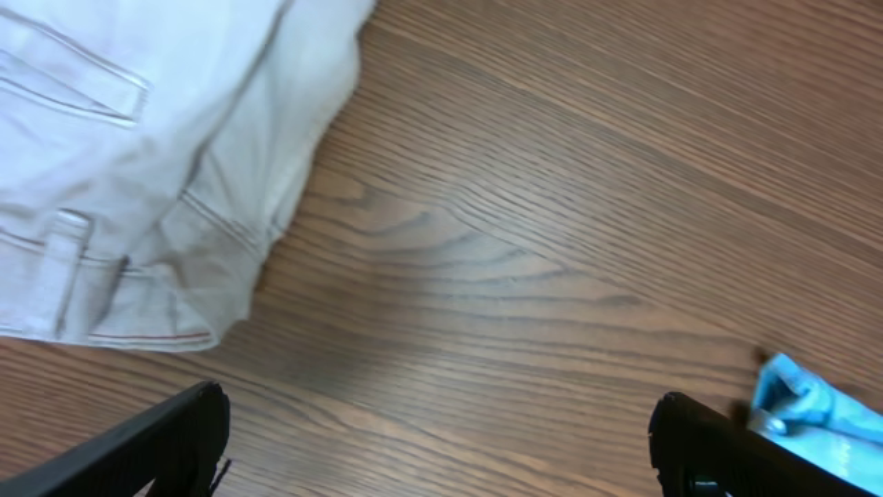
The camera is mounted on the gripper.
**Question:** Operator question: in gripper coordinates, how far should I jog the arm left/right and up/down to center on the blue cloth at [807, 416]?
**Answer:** Move 0.23 m right and 0.15 m down.

